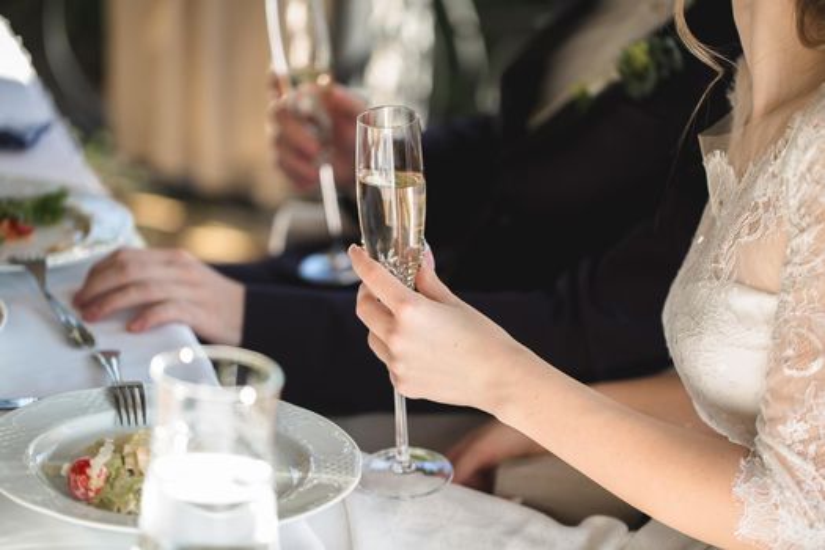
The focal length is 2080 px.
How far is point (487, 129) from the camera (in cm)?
216.3
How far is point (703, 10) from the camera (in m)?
1.713
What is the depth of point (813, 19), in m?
1.345
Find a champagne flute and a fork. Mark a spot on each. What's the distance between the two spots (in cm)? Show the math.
Champagne flute: pixel (403, 261), depth ~ 128.4 cm
Fork: pixel (55, 304), depth ~ 146.3 cm
Offset in the image plane ~ 24.7 cm
Depth offset = 146.3 - 128.4 = 17.9 cm
Straight-line distance = sqrt(offset in the image plane**2 + depth offset**2) = sqrt(24.7**2 + 17.9**2) = 30.5 cm
